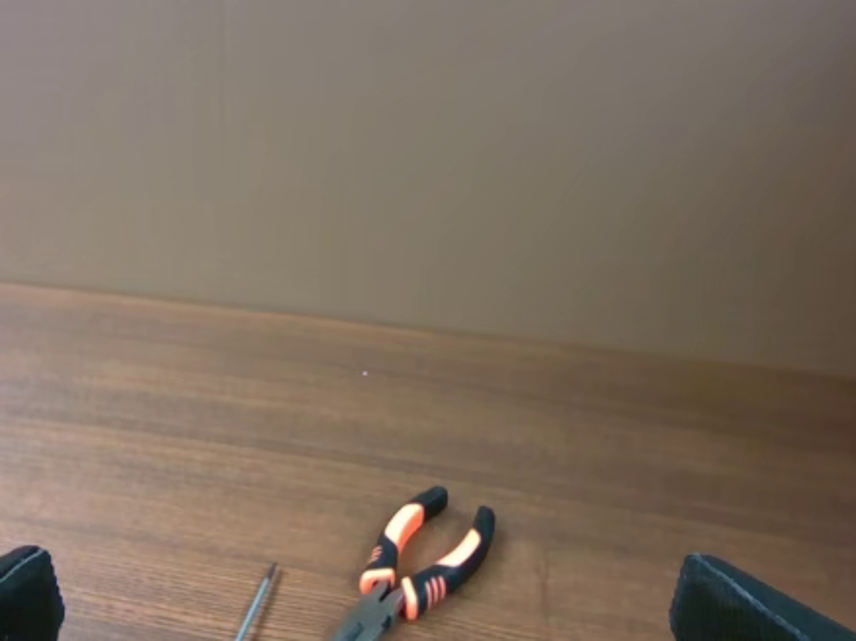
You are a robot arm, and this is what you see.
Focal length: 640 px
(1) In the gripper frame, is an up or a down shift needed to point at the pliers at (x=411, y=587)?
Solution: down
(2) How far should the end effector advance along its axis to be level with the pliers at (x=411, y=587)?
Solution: 6.6 inches
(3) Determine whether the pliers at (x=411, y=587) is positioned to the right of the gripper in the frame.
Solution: yep
